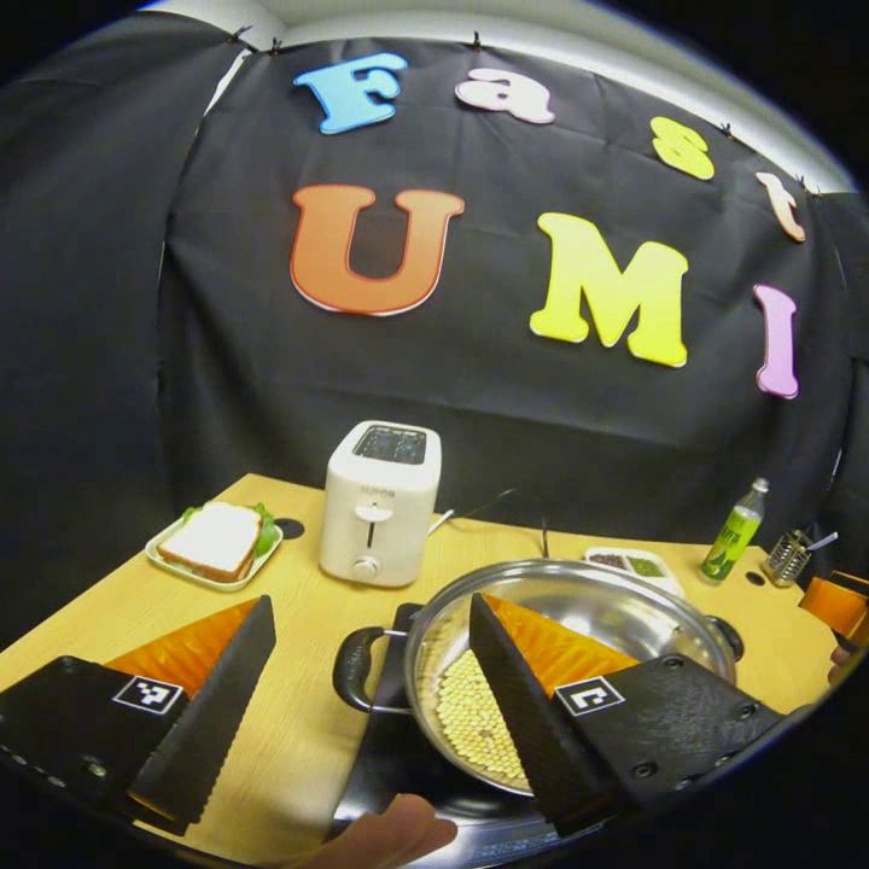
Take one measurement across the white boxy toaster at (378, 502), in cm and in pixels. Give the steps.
True size ~ 11.2 cm
Edge pixels: (325, 495), (432, 510)
Apparent size = sqrt((432 - 325)**2 + (510 - 495)**2) = 108 px
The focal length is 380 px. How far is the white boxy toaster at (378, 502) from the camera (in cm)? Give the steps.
Depth = focal length * true size / apparent size = 380 * 11.2 / 108 = 39.4 cm
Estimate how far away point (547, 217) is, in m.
0.555
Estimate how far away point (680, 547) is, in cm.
55.6
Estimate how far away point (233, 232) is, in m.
0.599
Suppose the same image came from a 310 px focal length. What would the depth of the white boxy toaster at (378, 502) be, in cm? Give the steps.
Depth = focal length * true size / apparent size = 310 * 11.2 / 108 = 32.1 cm
